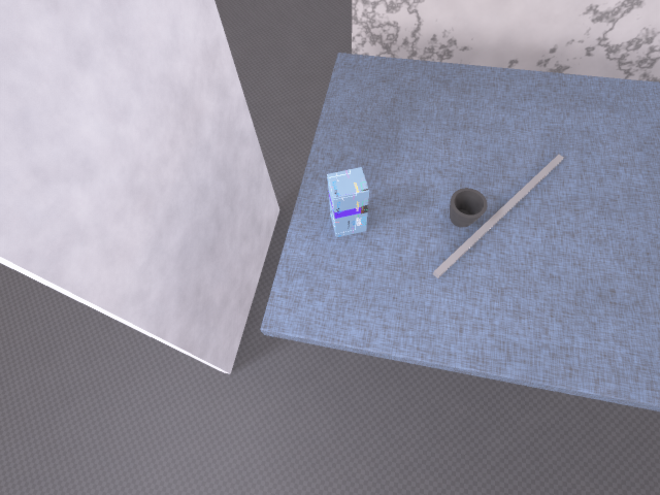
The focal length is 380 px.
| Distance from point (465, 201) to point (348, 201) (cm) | 18 |
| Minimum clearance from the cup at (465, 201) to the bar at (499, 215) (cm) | 1 |
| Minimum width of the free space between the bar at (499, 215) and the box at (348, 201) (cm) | 11 |
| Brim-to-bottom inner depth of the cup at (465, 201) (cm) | 4 |
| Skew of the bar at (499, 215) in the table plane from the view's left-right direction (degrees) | 42 |
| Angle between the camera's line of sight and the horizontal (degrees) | 64 |
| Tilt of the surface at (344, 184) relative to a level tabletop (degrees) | 0 |
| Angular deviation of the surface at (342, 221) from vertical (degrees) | 0 |
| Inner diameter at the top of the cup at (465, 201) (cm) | 4 |
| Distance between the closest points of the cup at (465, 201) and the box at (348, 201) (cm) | 11 |
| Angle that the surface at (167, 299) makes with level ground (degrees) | 90 |
